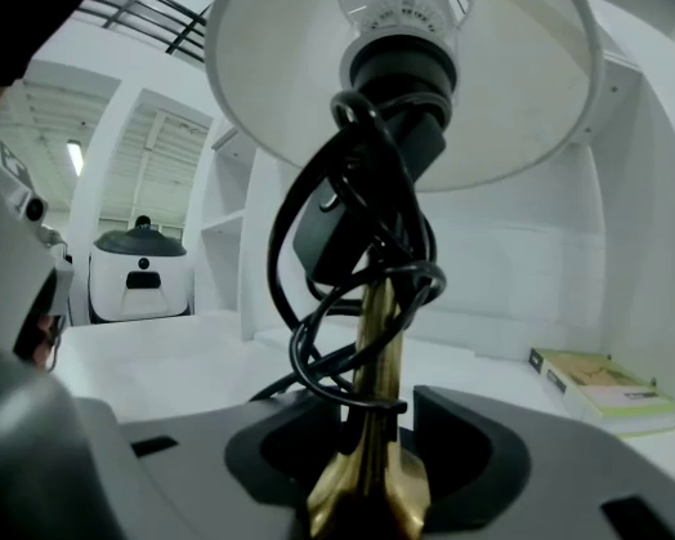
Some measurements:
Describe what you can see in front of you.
A lamp with a pale shade stands upright between the jaws of the gripper, with a black cord tangled around it. Behind it are white surfaces and shelving, with a book lying on the right. On the left, a white device with a dark top can be seen near openings that show a room with a ceiling light.
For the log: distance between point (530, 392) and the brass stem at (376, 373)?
28.5 cm.
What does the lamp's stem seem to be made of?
It seems to be made of shiny, gold-coloured metal.
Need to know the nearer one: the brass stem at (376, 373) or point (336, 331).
The brass stem at (376, 373).
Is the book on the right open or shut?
Shut, lying flat
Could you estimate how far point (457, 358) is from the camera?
27.8 cm.
